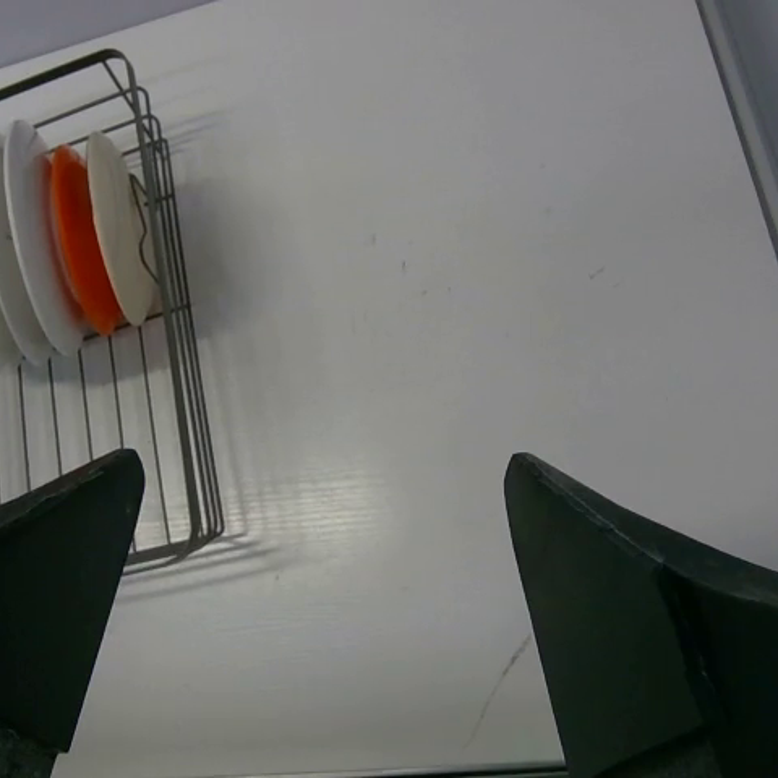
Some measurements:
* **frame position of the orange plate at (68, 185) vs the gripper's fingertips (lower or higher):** Higher.
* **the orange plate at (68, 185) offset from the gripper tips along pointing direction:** 12.3 in.
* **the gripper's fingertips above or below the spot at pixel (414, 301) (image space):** Below.
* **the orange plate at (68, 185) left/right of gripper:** Left.
